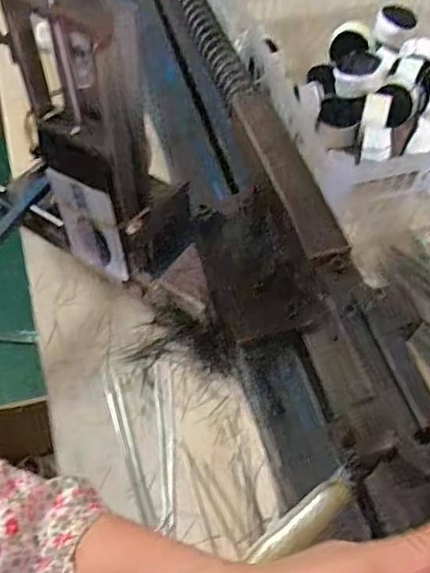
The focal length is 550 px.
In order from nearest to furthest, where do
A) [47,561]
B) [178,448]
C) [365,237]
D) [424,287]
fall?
1. [47,561]
2. [178,448]
3. [424,287]
4. [365,237]

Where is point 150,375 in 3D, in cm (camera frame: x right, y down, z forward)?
(-5.6, 7.8, 47.5)

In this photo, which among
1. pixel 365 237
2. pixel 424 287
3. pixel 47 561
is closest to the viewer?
pixel 47 561

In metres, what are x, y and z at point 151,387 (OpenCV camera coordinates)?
(-0.054, 0.088, 0.467)

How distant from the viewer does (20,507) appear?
10.71 inches

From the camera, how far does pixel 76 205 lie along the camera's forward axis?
40.1cm

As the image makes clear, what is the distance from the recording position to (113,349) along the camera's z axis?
0.490 m

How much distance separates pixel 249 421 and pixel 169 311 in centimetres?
12.8

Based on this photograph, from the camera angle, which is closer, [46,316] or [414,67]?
[46,316]

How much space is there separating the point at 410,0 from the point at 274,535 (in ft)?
2.251

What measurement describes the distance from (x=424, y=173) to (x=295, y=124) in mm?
171

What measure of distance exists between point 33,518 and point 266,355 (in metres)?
0.229

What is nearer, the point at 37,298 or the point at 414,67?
the point at 37,298

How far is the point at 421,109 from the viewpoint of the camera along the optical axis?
0.625 m

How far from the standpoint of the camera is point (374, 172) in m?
0.477

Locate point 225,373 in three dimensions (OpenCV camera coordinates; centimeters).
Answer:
(0.9, 7.7, 47.4)

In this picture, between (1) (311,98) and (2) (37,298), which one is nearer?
(2) (37,298)

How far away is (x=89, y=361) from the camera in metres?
0.487

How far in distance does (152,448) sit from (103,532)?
16.7 cm

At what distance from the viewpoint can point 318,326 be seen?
0.443m

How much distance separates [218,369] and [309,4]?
0.517 meters

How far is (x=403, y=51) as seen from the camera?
2.200 feet

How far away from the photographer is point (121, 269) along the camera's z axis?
42.9 cm
